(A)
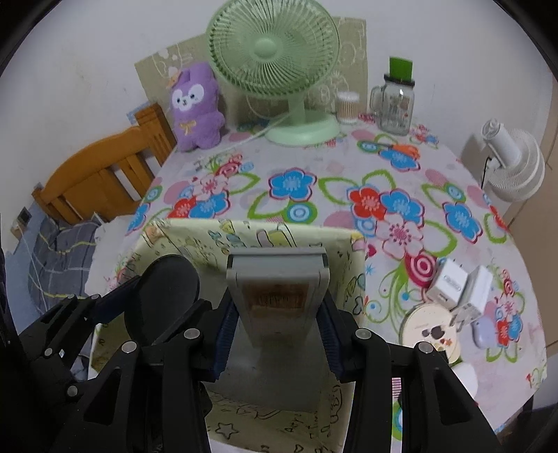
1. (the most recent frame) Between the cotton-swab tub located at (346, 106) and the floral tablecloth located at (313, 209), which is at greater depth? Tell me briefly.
The cotton-swab tub is further.
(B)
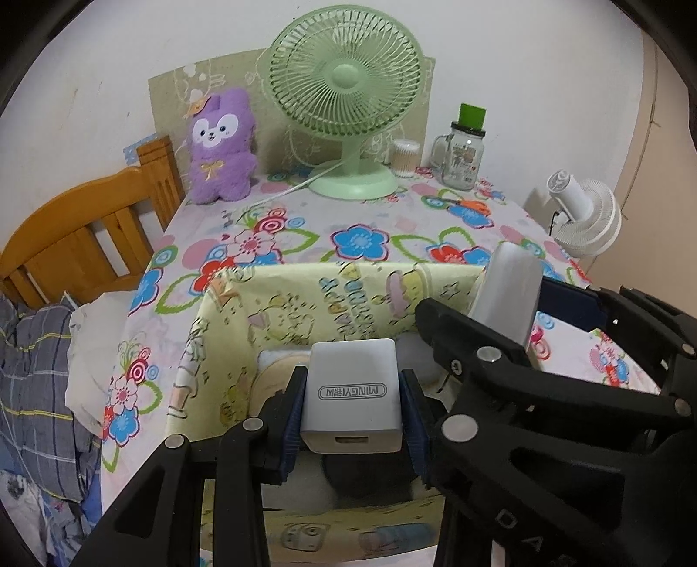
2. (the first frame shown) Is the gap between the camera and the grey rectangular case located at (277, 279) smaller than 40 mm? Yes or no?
no
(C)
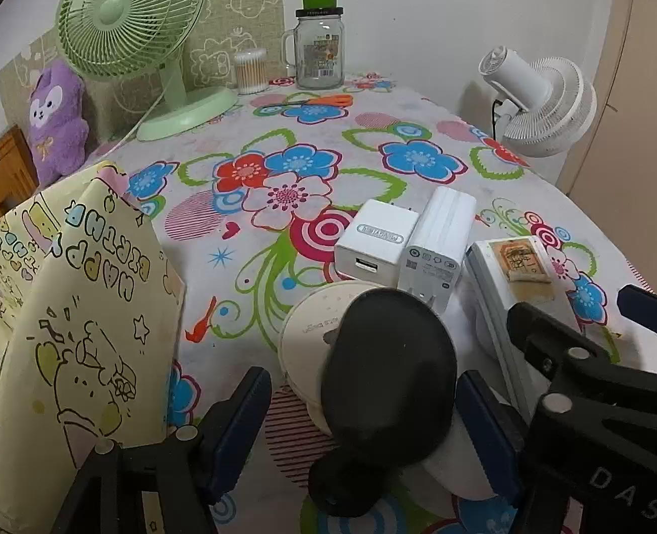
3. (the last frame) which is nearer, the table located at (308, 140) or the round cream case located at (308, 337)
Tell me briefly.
The round cream case is nearer.
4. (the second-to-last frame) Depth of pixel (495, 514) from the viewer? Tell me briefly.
I'd estimate 35 mm.
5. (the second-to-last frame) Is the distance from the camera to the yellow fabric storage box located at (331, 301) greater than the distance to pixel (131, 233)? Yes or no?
no
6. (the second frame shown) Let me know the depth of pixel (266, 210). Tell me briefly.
The camera is 406 mm from pixel (266, 210).
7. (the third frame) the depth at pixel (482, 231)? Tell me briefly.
204 mm, roughly.
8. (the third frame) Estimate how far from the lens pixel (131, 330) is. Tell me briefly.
113 mm from the camera.
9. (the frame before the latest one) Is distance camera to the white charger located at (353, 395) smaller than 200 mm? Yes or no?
yes
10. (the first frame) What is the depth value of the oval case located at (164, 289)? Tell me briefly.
133 mm from the camera.
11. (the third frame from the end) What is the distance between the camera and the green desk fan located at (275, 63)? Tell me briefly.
Maybe 243 mm.
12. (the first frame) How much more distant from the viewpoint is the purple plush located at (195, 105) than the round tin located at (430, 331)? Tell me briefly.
That's about 224 mm.
